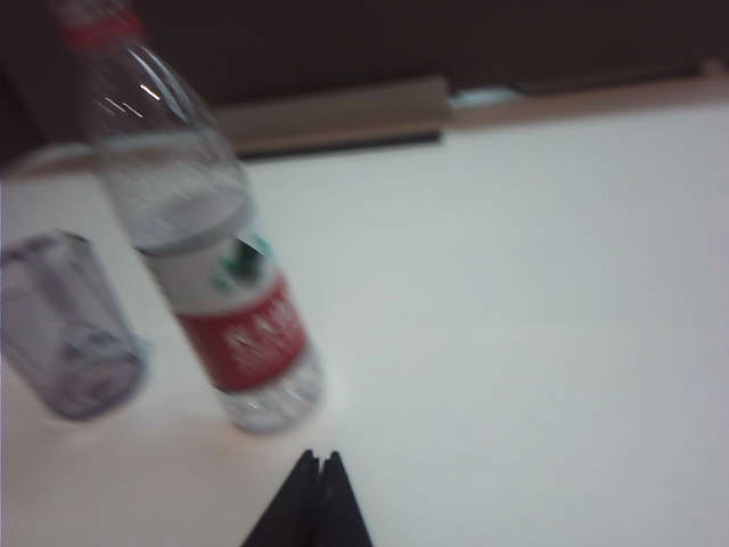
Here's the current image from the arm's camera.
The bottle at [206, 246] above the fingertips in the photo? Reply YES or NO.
YES.

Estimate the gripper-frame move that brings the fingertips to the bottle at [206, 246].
The gripper should go 7.1 centimetres to the left, 3.5 centimetres down and 14.9 centimetres forward.

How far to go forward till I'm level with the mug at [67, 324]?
About 20.0 centimetres along the axis.

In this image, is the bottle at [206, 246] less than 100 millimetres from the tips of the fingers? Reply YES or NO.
NO.

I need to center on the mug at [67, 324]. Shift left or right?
From what I can see, left.

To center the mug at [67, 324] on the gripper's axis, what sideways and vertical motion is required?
The in-plane displacement from the gripper axis to the mug at [67, 324] amounts to 18.9 centimetres to the left and 12.0 centimetres down.

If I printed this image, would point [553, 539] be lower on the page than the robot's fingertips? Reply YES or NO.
YES.

